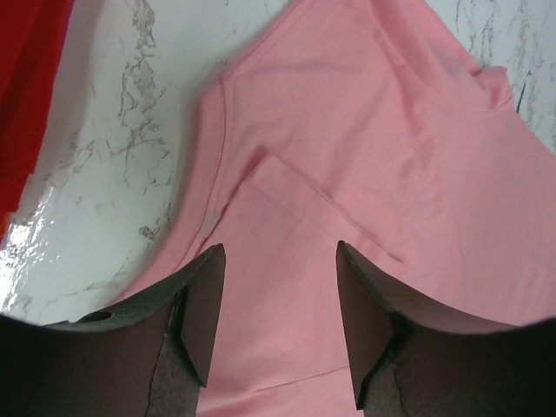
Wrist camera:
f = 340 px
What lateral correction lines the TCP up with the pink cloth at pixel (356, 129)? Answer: Right: 5.6 cm.
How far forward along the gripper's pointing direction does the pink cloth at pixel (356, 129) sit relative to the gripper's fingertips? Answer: ~12.5 cm.
